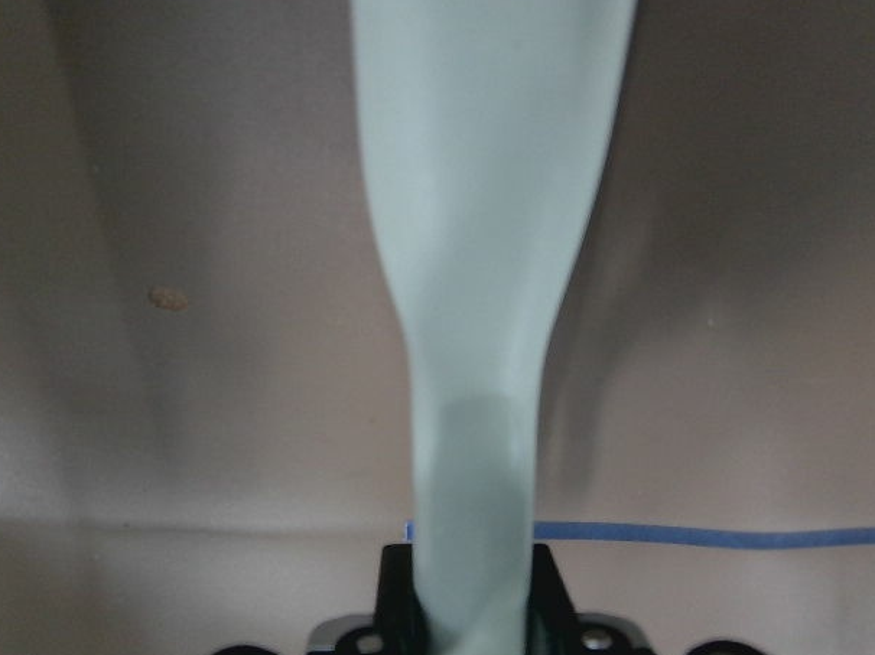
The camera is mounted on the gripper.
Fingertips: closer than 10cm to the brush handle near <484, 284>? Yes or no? Yes
